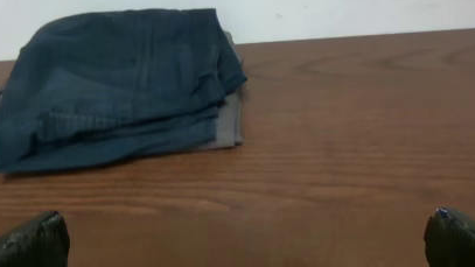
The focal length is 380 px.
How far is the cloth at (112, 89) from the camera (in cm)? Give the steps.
Physical size ≈ 25.9 cm
Endpoints: (2, 96), (244, 81)
Apparent size = √((244 − 2)² + (96 − 81)²) = 242 px
Distance = focal length × physical size ÷ apparent size = 380 × 25.9 ÷ 242 = 40.7 cm
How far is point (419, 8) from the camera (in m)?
0.576
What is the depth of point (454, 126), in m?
0.393
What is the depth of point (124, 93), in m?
0.403
